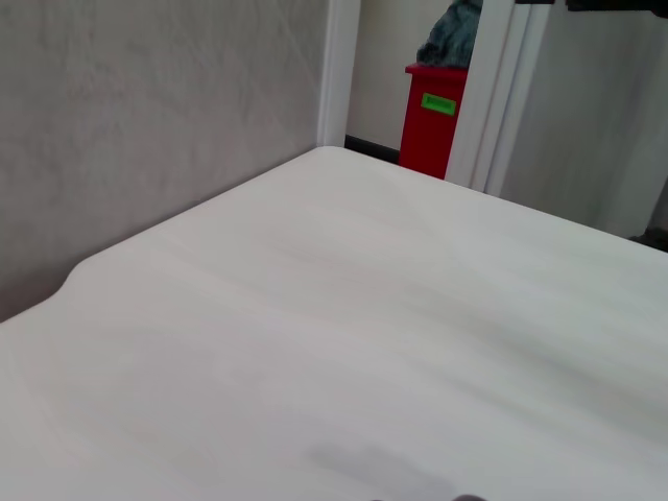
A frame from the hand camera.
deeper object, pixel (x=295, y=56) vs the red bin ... the red bin
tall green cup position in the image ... tall green cup not visible
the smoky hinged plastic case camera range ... not in frame
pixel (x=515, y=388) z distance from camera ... 45.8cm
